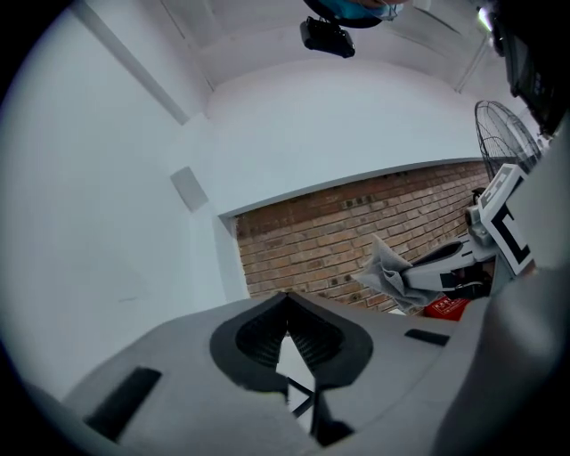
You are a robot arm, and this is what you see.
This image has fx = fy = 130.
farther from camera: the spot at pixel 380,299 than the spot at pixel 276,118? (Y/N) N
farther from camera: the spot at pixel 222,155 than the spot at pixel 191,169? (Y/N) Y
Give the depth of the spot at pixel 243,120 relative to the camera. In m, please. approx. 0.825 metres
Camera-to-spot at pixel 233,211 range, in m? approx. 0.733 metres
0.35 metres — is the spot at pixel 306,237 closer than that to the camera? (Y/N) N
I need the actual distance from the spot at pixel 191,169 to the spot at pixel 276,118, not the on-screen one. In m, please. approx. 0.663 metres
